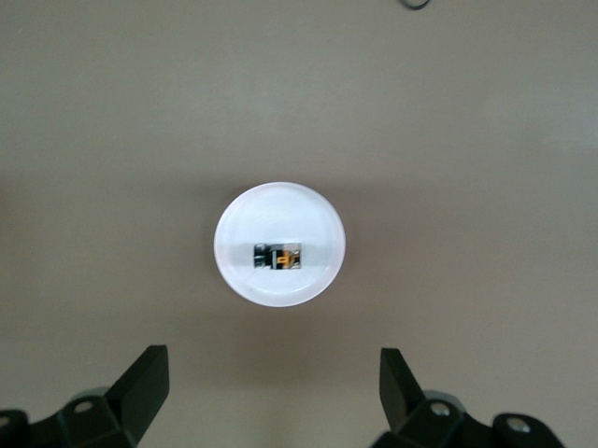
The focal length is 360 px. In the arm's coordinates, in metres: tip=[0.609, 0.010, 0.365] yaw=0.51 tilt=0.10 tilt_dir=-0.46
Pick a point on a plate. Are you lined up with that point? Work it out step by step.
Plate: pixel (281, 208)
Spot straight below the gripper: (276, 216)
Offset right in the image ≈ 0.008 m
Offset up in the image ≈ 0.013 m
Image right, in the arm's axes = (cos(yaw), sin(yaw)) = (cos(0.51), sin(0.51)) = (0.873, 0.488)
Image up, in the arm's axes = (-sin(yaw), cos(yaw)) = (-0.488, 0.873)
Move = offset right × image right + offset up × image up = 0.008 × (0.873, 0.488) + 0.013 × (-0.488, 0.873) = (0.001, 0.015) m
Target = tip + move = (0.609, 0.010) + (0.001, 0.015) = (0.610, 0.025) m
Length of the move = √(0.001² + 0.015²) = 0.015 m
Lined up (within 0.02 m)? 0.015 < 0.02, so yes
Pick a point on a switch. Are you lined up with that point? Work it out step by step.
Switch: pixel (278, 257)
Spot straight below the gripper: (276, 216)
Offset right in the image ≈ 0.003 m
Offset up in the image ≈ -0.051 m
Image right, in the arm's axes = (cos(yaw), sin(yaw)) = (cos(0.51), sin(0.51)) = (0.873, 0.488)
Image up, in the arm's axes = (-sin(yaw), cos(yaw)) = (-0.488, 0.873)
Move = offset right × image right + offset up × image up = 0.003 × (0.873, 0.488) + (-0.051) × (-0.488, 0.873) = (0.028, -0.043) m
Target = tip + move = (0.609, 0.010) + (0.028, -0.043) = (0.637, -0.033) m
Length of the move = √(0.028² + (-0.043)²) = 0.051 m
Lined up (within 0.02 m)? 0.051 ≥ 0.02, so no
